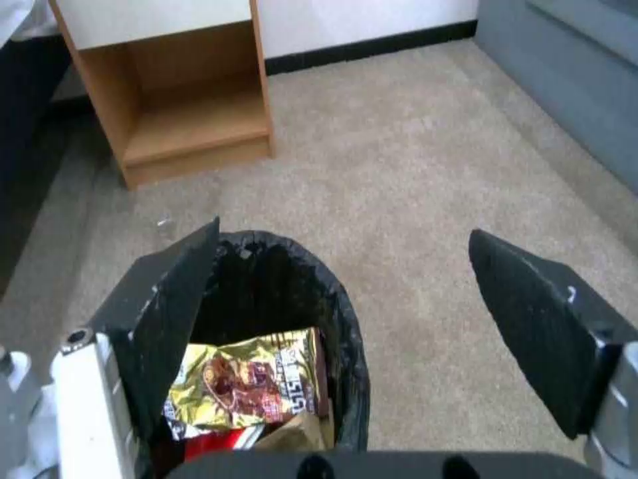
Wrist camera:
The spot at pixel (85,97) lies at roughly 42.8 in from the camera.
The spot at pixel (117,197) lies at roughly 33.6 in from the camera.
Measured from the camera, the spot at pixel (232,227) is 30.3 in away.
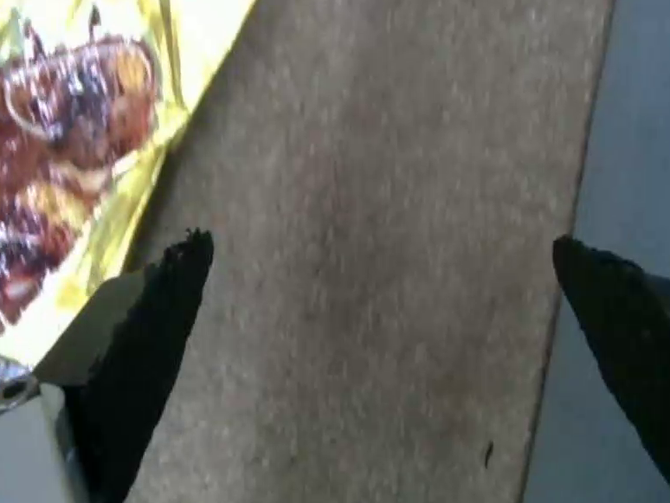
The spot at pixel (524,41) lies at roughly 7.6 in from the camera.
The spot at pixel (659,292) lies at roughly 3.5 in from the camera.
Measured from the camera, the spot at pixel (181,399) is 6.1 in away.
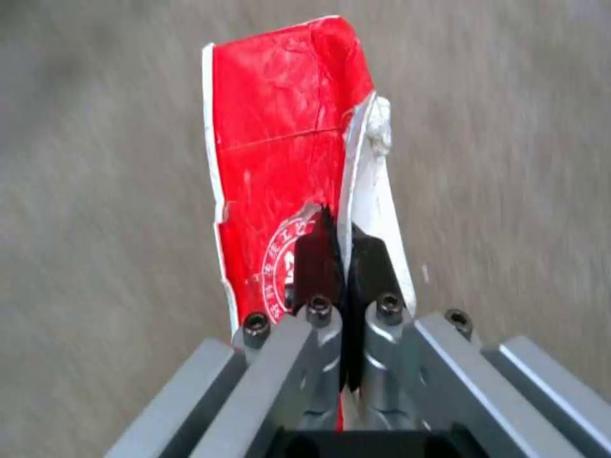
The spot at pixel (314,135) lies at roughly 6.3 in from the camera.
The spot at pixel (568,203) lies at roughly 14.5 in from the camera.
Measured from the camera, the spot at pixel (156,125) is 14.4 in away.
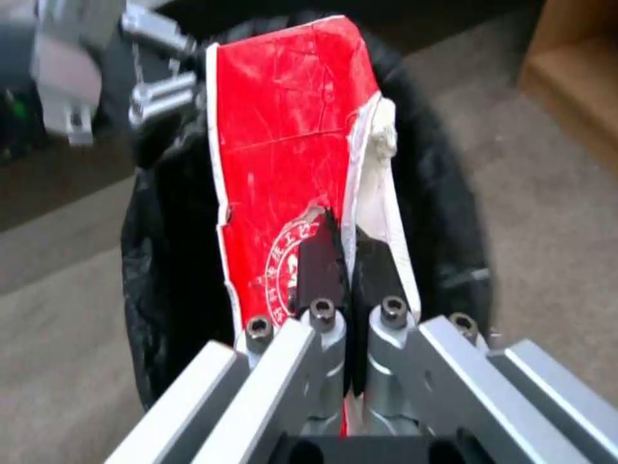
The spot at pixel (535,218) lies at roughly 23.9 in from the camera.
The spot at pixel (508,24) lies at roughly 35.8 in from the camera.
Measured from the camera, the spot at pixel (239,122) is 6.4 in away.
